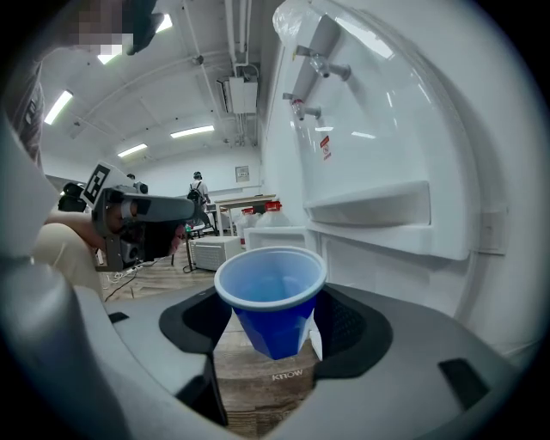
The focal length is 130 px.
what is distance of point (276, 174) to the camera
approximately 2.05 m

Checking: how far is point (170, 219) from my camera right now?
approximately 0.14 m

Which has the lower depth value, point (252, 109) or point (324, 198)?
point (324, 198)

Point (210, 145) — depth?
approximately 4.04 m

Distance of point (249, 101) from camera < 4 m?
yes

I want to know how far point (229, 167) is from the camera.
approximately 4.23 m

